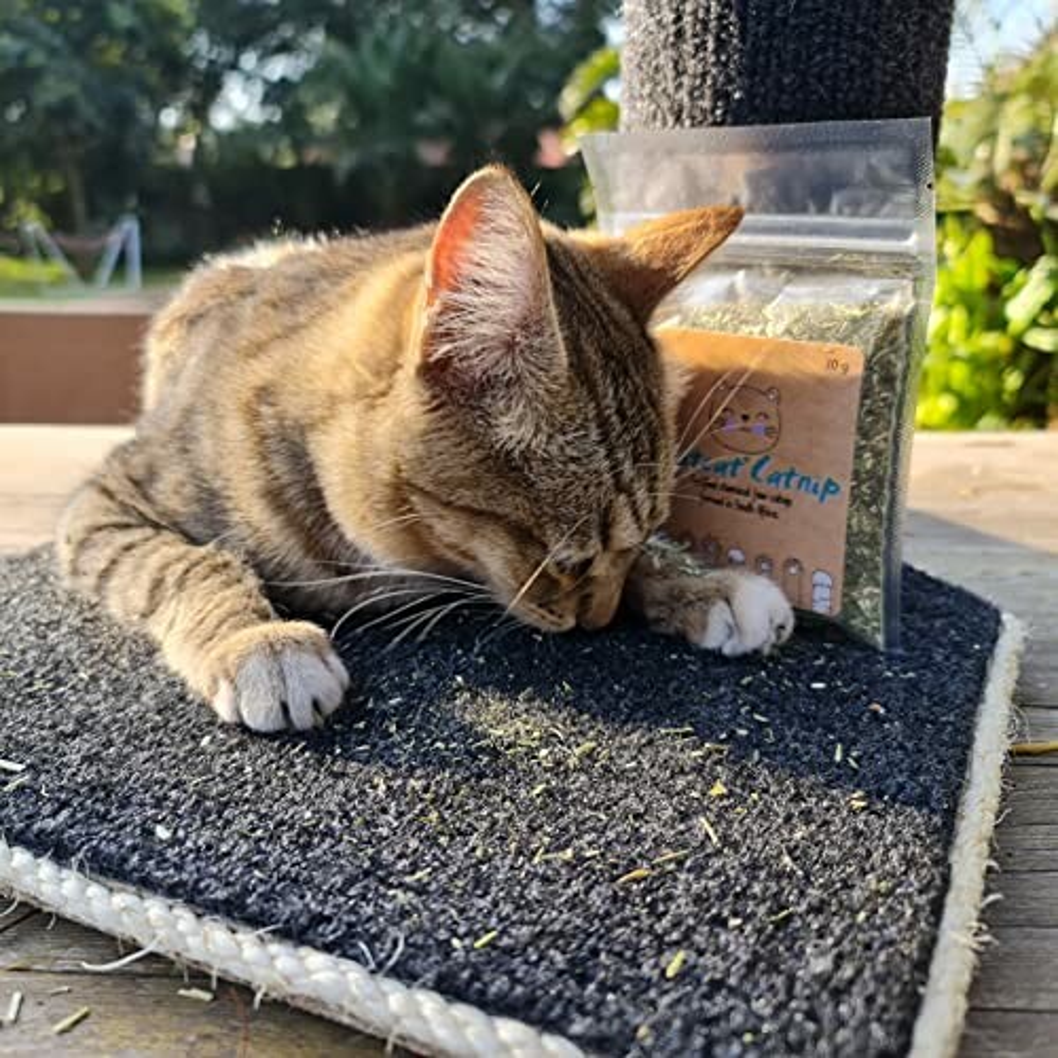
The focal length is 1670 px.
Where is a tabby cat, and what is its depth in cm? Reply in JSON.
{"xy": [400, 447], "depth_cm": 48.6}
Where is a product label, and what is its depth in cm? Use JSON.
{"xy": [767, 458], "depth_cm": 52.0}
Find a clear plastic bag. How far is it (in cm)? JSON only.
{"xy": [809, 284], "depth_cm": 51.6}
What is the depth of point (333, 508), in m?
0.510
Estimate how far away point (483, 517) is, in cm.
48.9
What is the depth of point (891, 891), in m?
0.386
